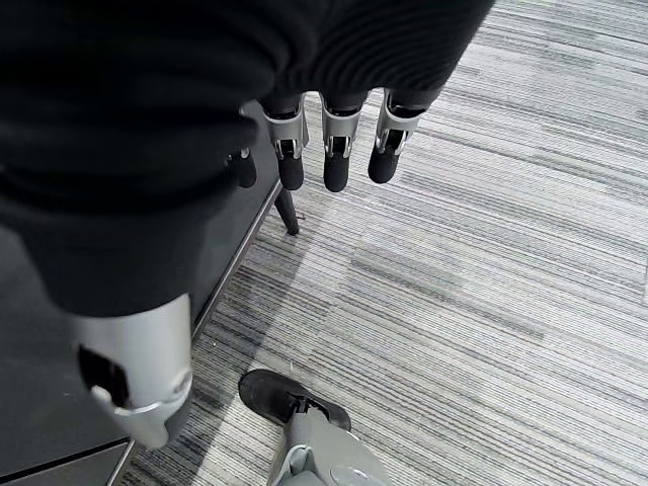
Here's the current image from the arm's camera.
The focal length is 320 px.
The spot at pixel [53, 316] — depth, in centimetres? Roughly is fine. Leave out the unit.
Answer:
18
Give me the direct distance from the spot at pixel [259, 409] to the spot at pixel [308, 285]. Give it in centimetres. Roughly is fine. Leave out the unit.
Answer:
23
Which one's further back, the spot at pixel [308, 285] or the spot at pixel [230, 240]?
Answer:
spot at pixel [308, 285]
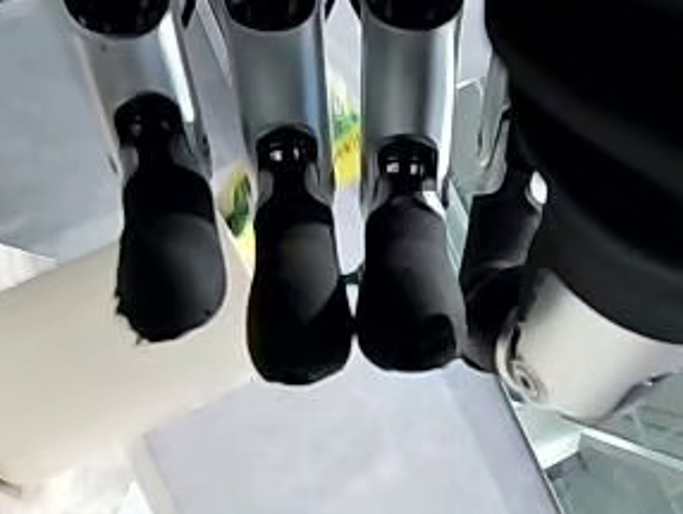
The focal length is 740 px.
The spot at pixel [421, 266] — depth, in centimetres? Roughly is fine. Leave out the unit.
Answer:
11
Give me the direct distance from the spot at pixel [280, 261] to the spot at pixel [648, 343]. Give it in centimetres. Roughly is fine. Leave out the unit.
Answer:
6
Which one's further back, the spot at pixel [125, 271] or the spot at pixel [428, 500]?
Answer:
spot at pixel [428, 500]
